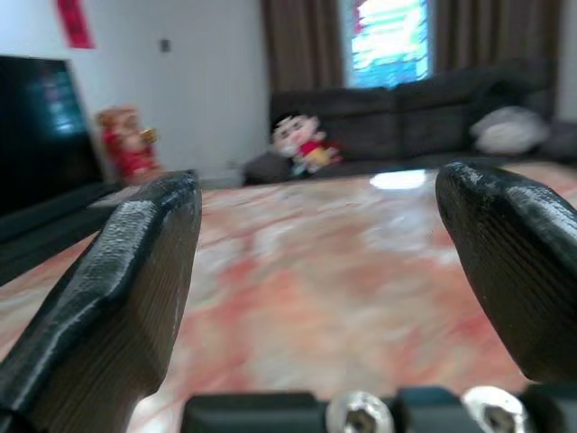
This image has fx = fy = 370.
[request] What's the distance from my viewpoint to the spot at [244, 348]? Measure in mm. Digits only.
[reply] 304
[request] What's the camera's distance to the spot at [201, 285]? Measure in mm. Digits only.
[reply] 423
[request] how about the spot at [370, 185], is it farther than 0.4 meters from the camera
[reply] Yes.
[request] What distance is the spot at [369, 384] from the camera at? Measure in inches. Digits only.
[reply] 9.8
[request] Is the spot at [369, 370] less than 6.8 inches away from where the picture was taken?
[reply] No.
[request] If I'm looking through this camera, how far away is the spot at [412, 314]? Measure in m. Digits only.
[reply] 0.317
